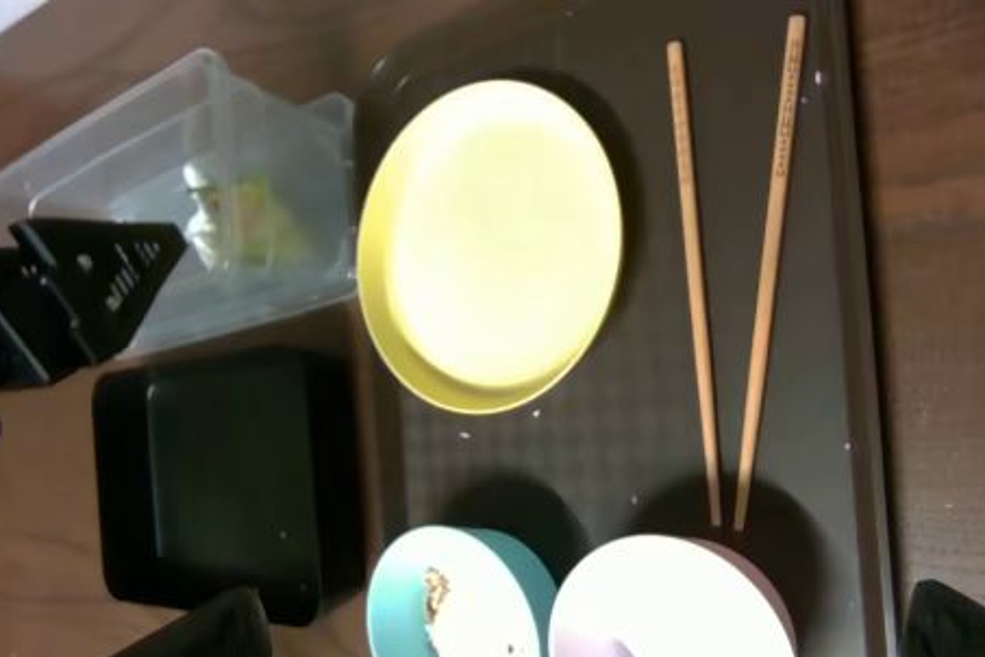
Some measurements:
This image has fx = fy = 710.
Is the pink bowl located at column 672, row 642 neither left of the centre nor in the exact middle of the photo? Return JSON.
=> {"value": "yes"}
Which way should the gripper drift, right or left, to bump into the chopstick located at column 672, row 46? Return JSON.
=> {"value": "right"}
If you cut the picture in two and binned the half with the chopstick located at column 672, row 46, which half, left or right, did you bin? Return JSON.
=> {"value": "right"}
